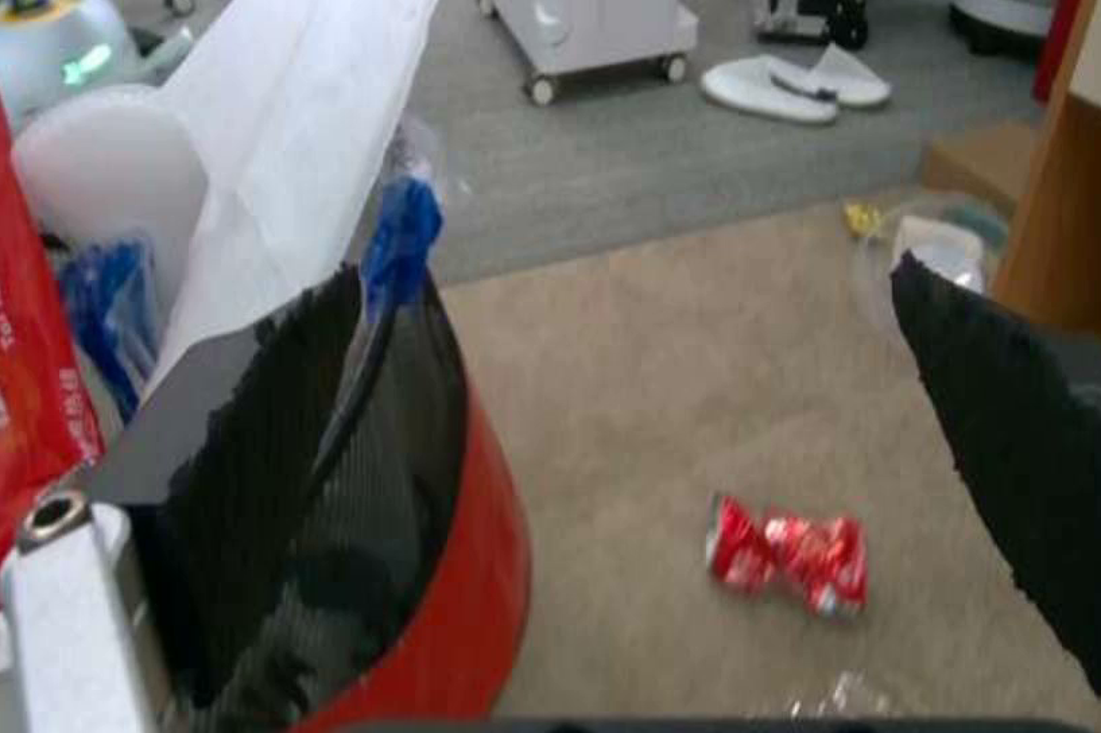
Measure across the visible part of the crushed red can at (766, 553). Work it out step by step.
Real size ≈ 12.7 cm
Endpoints: (707, 543), (865, 571)
Apparent size = √((865 - 707)² + (571 - 543)²) = 160 px
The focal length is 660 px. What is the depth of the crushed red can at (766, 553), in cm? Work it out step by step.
Distance = focal length × real size / apparent size = 660 × 12.7 / 160 = 52.4 cm
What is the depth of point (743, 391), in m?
0.739
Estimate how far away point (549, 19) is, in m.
1.201
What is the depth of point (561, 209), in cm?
102.0
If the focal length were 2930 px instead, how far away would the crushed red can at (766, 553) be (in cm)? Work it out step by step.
Distance = focal length × real size / apparent size = 2930 × 12.7 / 160 = 232.6 cm
